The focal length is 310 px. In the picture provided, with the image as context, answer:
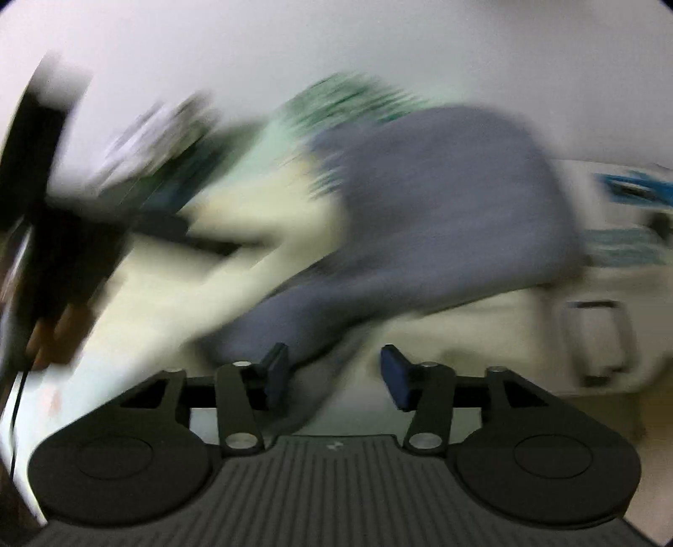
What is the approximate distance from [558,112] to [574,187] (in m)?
0.163

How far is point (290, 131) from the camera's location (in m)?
0.534

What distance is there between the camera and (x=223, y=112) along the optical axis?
58.1 cm

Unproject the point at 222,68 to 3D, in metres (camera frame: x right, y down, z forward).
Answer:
(-0.233, -0.411, 0.502)

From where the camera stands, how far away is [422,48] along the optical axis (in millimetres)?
426

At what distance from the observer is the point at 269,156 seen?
1.592ft

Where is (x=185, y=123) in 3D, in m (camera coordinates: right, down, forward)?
(-0.266, -0.258, 0.453)

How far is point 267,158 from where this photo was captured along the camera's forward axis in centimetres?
48.2

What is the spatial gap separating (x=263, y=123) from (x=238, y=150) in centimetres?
9.1

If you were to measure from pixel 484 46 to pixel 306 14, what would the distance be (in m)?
0.318

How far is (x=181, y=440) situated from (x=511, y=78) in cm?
63.5

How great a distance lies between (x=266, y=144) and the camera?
0.524 metres

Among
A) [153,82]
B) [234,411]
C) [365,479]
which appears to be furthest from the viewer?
[153,82]

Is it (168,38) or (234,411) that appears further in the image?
(168,38)

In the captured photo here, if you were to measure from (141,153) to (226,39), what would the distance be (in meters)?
0.294

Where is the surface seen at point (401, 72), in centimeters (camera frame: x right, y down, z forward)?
(11.4, -35.7, 47.0)

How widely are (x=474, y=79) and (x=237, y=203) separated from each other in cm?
46.2

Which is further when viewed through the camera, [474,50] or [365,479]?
[474,50]

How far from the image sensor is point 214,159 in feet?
1.801

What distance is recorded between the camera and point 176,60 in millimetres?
483

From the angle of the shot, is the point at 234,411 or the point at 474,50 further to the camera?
the point at 474,50

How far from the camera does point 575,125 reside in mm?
432

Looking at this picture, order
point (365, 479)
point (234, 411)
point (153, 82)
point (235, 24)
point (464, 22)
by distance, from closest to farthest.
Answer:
1. point (365, 479)
2. point (234, 411)
3. point (464, 22)
4. point (235, 24)
5. point (153, 82)
